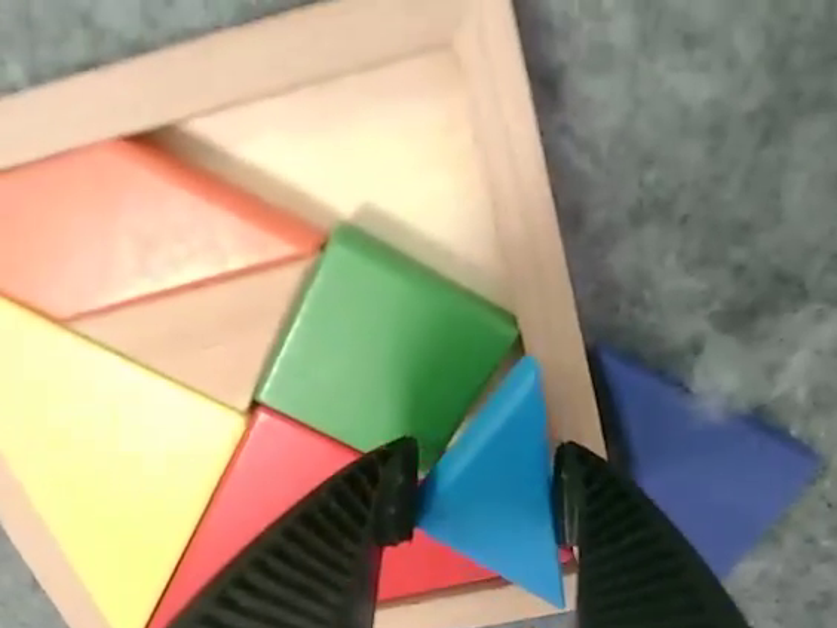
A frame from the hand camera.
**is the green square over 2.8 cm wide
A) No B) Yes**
B

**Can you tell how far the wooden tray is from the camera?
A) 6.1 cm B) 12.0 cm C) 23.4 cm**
B

